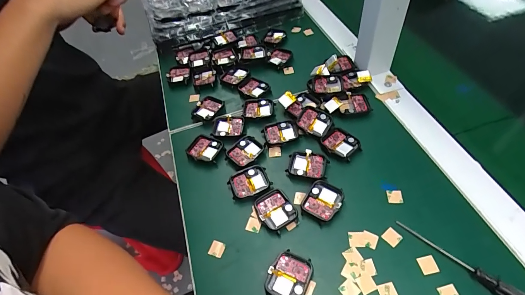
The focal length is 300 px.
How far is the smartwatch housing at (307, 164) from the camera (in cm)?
36.0
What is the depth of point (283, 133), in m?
0.394
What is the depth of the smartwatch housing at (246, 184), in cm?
35.6
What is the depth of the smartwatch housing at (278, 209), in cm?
33.1
